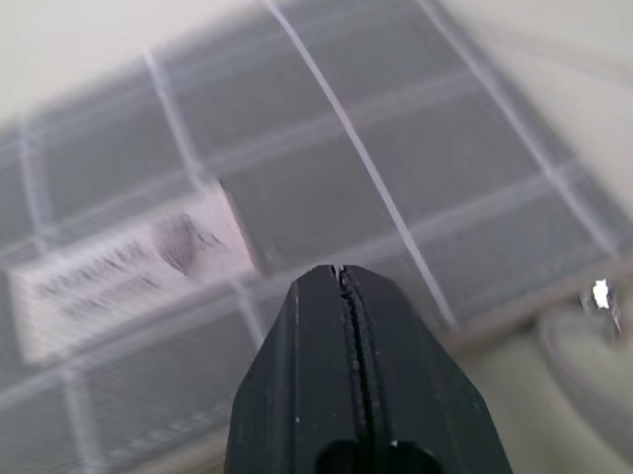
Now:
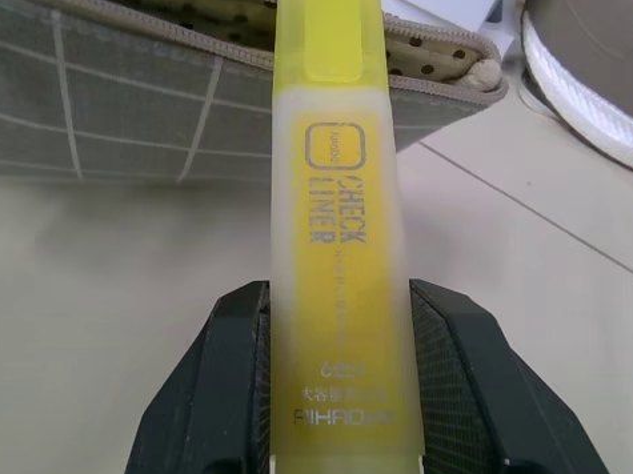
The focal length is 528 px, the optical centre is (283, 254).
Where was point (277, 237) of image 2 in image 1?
moved
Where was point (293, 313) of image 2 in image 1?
moved
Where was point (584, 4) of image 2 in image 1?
out of view
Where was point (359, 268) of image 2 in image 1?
moved
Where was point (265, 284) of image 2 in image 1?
on the gripper
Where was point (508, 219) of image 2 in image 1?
out of view
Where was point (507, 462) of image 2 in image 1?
on the gripper
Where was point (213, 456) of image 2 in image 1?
on the gripper
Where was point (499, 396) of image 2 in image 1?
on the gripper
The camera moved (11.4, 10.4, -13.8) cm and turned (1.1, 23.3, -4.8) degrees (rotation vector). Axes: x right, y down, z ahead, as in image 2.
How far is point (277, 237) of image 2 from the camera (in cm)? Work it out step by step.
In image 1: it moved, so can't triangulate
Depth by eye ≈ 9.5 cm
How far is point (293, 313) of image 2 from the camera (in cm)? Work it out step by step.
In image 1: it moved, so can't triangulate
Depth by eye ≈ 8.7 cm
